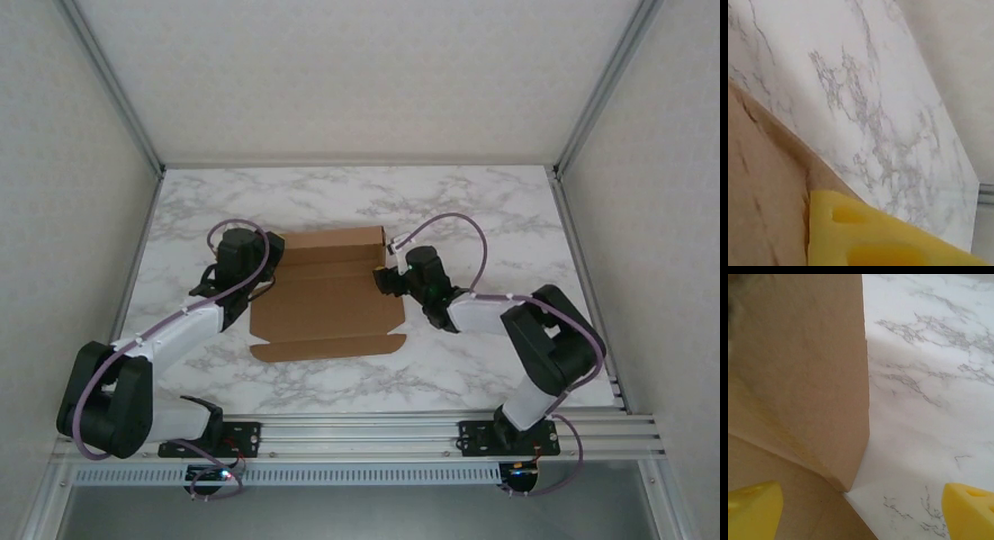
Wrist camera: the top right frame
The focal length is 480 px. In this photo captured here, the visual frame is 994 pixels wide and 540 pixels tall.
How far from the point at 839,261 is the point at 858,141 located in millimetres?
391

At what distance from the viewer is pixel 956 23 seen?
58.8cm

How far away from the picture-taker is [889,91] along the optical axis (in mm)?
526

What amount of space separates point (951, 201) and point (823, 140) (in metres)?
0.381

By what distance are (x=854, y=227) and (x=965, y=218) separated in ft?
2.459

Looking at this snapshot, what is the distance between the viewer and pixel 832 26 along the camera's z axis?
41.1 centimetres

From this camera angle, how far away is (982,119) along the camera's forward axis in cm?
75.2

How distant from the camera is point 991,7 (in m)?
0.552

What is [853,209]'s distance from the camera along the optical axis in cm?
8.5

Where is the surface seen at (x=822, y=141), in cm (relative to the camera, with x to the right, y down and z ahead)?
(-3.3, 0.7, 40.2)

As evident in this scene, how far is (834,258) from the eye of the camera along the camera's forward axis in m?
0.070

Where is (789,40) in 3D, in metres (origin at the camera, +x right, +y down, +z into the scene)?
(-0.055, -0.070, 0.354)

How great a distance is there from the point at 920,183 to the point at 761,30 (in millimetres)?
351

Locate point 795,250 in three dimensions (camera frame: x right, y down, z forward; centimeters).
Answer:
(-1.0, 1.7, 7.2)

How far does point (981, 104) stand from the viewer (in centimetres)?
72.1

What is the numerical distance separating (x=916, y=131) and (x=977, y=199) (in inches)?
14.81

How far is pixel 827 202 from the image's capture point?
87 millimetres
